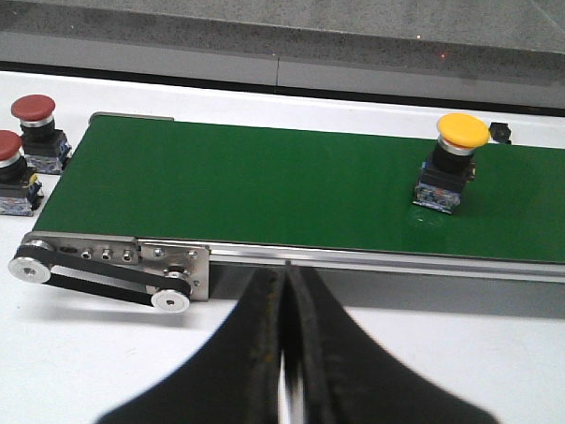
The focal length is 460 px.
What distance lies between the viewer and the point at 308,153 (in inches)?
16.64

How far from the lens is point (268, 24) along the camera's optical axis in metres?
0.550

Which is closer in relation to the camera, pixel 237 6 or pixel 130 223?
pixel 130 223

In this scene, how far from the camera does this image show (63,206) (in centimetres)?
35.0

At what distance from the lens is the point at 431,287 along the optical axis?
0.416 metres

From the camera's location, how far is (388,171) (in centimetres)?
41.4

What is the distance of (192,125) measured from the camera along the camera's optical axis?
437mm

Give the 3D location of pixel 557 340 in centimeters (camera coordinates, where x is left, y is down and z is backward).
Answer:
(-22.7, 10.5, -38.7)

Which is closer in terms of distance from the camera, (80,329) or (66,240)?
(66,240)

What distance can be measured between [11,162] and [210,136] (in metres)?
0.170

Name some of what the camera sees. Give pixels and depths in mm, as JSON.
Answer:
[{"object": "white table", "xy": [76, 363], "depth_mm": 338}]

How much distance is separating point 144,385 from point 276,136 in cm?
24.0

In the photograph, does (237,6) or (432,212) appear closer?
(432,212)

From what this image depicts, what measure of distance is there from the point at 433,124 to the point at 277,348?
57.0 centimetres

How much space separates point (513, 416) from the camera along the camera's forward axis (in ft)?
1.111

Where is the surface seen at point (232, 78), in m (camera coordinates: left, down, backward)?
(0.068, -0.181, -0.613)

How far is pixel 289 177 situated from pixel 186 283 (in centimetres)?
12.5

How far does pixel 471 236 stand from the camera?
36.6 centimetres
